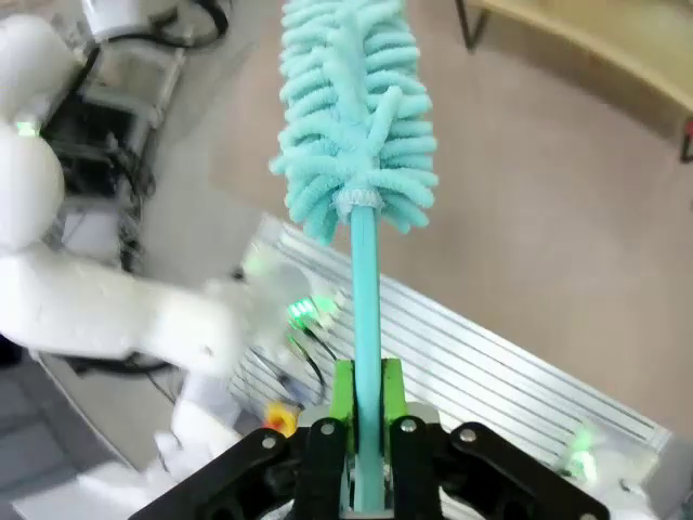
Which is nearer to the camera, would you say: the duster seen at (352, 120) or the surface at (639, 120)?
the duster seen at (352, 120)
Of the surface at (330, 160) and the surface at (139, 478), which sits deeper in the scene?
the surface at (139, 478)
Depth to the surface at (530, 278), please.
550 mm
